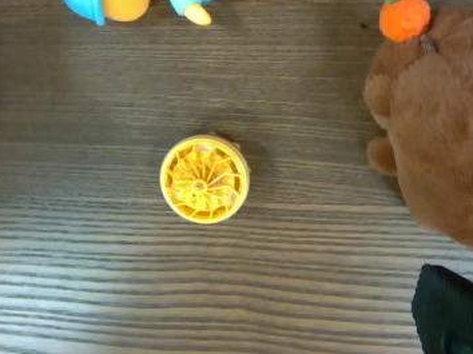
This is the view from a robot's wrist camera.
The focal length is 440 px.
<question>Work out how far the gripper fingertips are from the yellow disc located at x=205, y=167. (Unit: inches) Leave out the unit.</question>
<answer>6.0</answer>
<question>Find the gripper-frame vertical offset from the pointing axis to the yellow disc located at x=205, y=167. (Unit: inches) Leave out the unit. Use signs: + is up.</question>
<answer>-2.1</answer>
